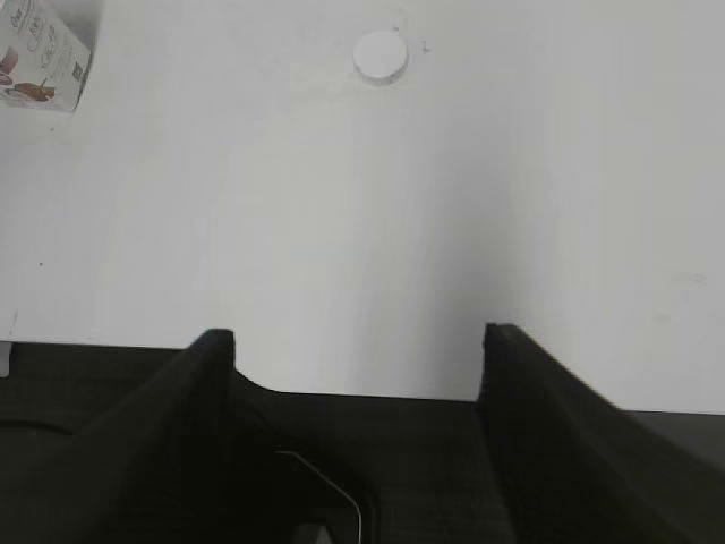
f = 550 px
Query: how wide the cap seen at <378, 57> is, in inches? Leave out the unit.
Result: 1.6
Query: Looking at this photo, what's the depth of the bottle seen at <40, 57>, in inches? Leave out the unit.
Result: 14.5
